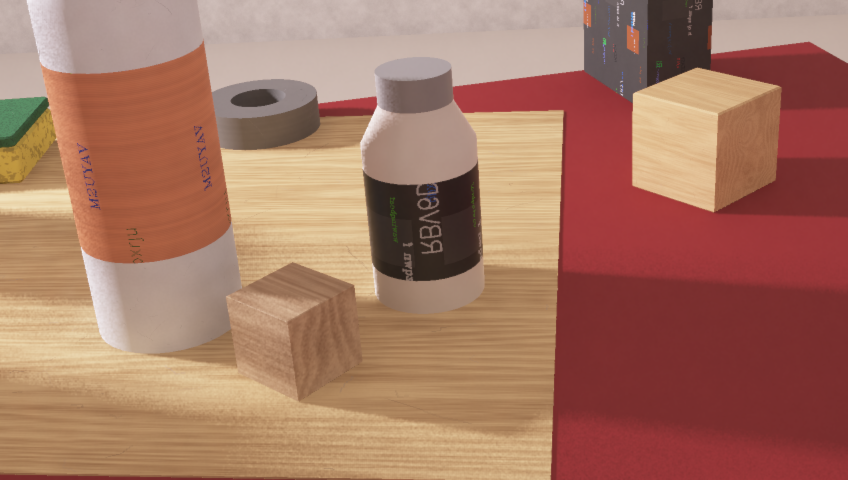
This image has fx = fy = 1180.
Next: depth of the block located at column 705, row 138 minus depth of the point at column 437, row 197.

~78 millimeters

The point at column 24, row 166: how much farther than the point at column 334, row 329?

~210 millimeters

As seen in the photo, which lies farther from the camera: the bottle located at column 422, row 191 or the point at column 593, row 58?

the point at column 593, row 58

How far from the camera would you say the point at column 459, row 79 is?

~3507 millimeters

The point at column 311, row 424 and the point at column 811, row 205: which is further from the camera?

the point at column 811, row 205

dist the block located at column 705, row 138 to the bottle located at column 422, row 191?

~153 millimeters

